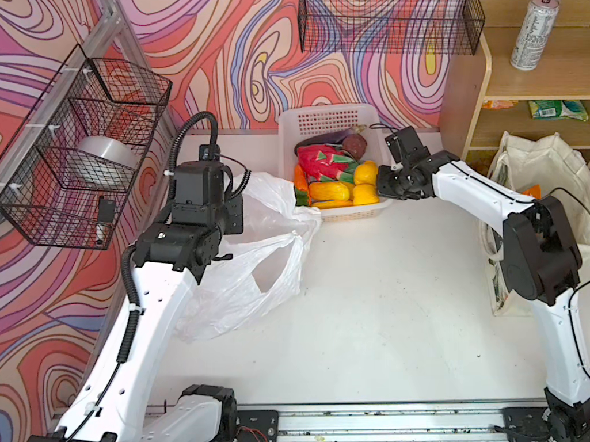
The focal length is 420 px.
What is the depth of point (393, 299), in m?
0.91
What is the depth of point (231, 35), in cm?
105.3
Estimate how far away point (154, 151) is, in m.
1.18
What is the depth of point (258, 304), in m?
0.72
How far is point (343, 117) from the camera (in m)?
1.17
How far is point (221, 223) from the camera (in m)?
0.62
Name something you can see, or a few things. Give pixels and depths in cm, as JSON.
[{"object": "silver tape roll", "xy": [111, 148], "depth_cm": 74.9}]
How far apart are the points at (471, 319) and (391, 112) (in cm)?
62.0
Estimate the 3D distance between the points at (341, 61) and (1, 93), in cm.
71.3
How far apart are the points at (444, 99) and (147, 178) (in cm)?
84.3
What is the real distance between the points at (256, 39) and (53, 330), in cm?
75.1
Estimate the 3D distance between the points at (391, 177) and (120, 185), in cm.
52.6
